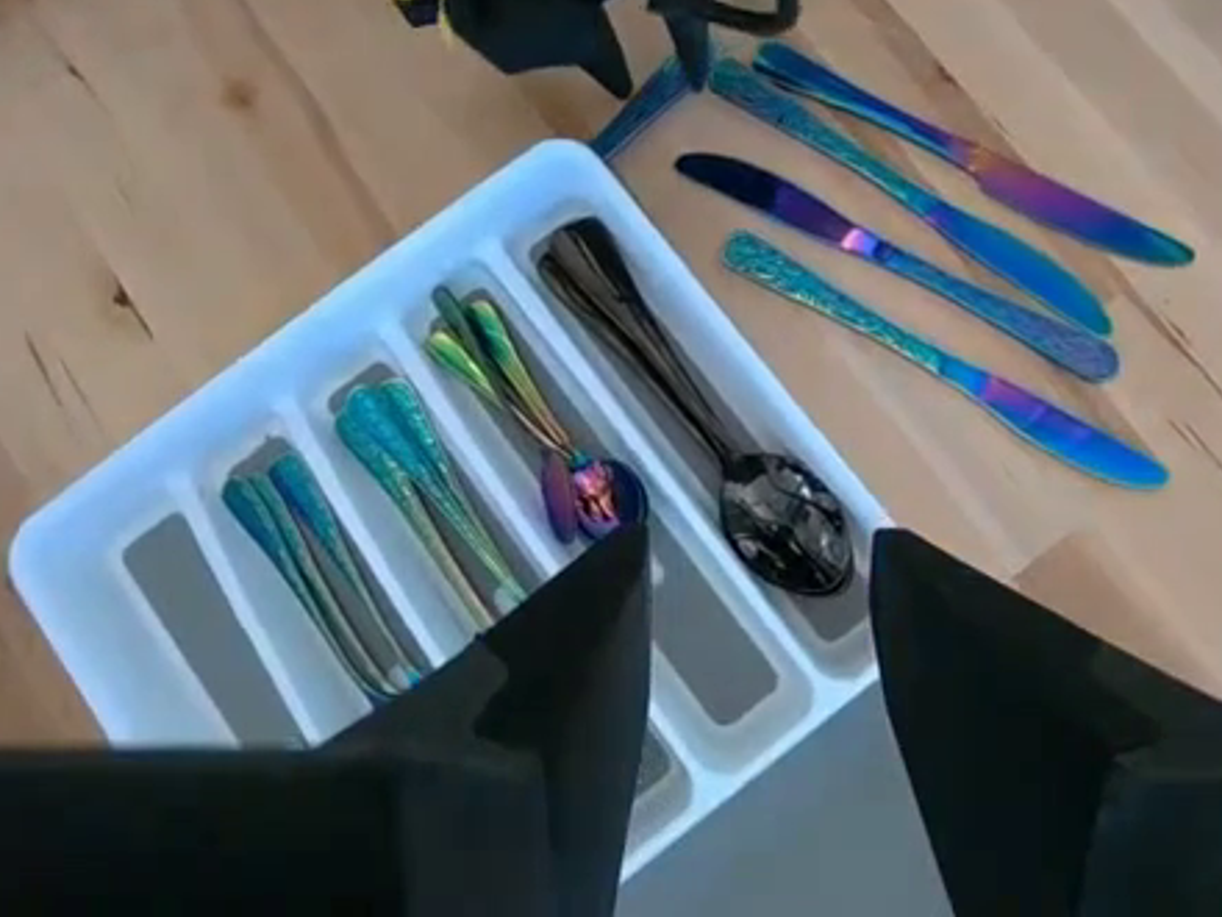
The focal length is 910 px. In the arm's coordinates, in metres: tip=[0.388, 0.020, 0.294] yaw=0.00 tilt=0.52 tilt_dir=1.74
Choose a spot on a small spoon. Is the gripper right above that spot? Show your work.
Small spoon: at (781, 512)
Spot straight below the gripper: (772, 555)
Offset right in the image ~ 0.005 m
Offset up in the image ~ 0.018 m
Image right, in the arm's axes = (cos(yaw), sin(yaw)) = (cos(0.00), sin(0.00)) = (1.000, 0.000)
Image up, in the arm's axes = (-sin(yaw), cos(yaw)) = (0.000, 1.000)
Move = offset right * image right + offset up * image up = 0.005 * (1.000, 0.000) + 0.018 * (0.000, 1.000) = (0.005, 0.018) m
Goal = tip + move = (0.388, 0.020) + (0.005, 0.018) = (0.393, 0.038) m
Distance to move = sqrt(0.005**2 + 0.018**2) = 0.019 m
Lined up (within 0.02 m)? 0.019 < 0.02, so yes
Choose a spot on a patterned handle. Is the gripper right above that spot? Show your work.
Patterned handle: at (1048, 334)
Spot straight below the gripper: (772, 555)
Offset right in the image ~ 0.130 m
Offset up in the image ~ 0.101 m
Image right, in the arm's axes = (cos(yaw), sin(yaw)) = (cos(0.00), sin(0.00)) = (1.000, 0.000)
Image up, in the arm's axes = (-sin(yaw), cos(yaw)) = (0.000, 1.000)
Move = offset right * image right + offset up * image up = 0.130 * (1.000, 0.000) + 0.101 * (0.000, 1.000) = (0.130, 0.101) m
Goal = tip + move = (0.388, 0.020) + (0.130, 0.101) = (0.518, 0.121) m
Distance to move = sqrt(0.130**2 + 0.101**2) = 0.165 m
Lined up (within 0.02 m)? 0.165 >= 0.02, so no
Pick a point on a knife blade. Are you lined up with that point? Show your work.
Knife blade: at (726, 176)
Spot straight below the gripper: (772, 555)
Offset right in the image ~ -0.019 m
Offset up in the image ~ 0.182 m
Image right, in the arm's axes = (cos(yaw), sin(yaw)) = (cos(0.00), sin(0.00)) = (1.000, 0.000)
Image up, in the arm's axes = (-sin(yaw), cos(yaw)) = (0.000, 1.000)
Move = offset right * image right + offset up * image up = -0.019 * (1.000, 0.000) + 0.182 * (0.000, 1.000) = (-0.019, 0.182) m
Goal = tip + move = (0.388, 0.020) + (-0.019, 0.182) = (0.369, 0.202) m
Distance to move = sqrt((-0.019)**2 + 0.182**2) = 0.183 m
Lined up (within 0.02 m)? 0.183 >= 0.02, so no
